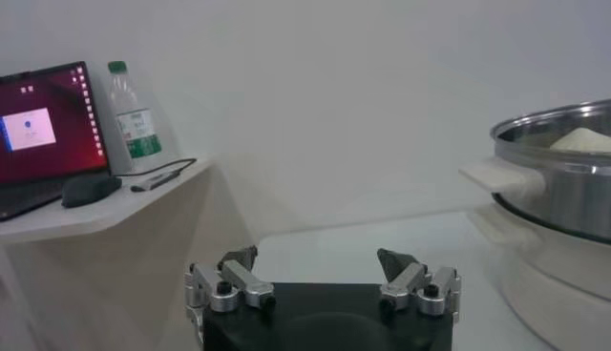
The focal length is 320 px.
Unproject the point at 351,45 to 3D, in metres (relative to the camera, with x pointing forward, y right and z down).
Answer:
(0.623, 0.089, -0.261)

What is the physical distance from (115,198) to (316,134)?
395 millimetres

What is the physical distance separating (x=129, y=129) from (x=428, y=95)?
0.62 m

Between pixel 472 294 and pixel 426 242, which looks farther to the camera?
pixel 426 242

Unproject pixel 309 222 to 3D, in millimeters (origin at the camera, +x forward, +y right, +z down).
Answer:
(735, 6, 107)

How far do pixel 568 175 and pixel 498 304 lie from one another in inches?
8.73

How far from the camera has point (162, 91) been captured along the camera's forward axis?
0.71 m

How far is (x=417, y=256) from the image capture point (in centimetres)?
54.8

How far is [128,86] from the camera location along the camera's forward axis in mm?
668

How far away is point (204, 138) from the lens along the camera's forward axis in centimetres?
72.2

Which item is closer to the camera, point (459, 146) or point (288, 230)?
point (459, 146)

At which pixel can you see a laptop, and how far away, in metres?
(43, 124), 0.728 metres

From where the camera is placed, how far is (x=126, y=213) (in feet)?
1.48

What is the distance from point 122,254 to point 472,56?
0.96 meters

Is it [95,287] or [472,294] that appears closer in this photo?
[472,294]

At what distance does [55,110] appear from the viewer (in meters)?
0.72

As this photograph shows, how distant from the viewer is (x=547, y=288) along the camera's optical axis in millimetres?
315

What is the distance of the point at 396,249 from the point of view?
58.0 cm
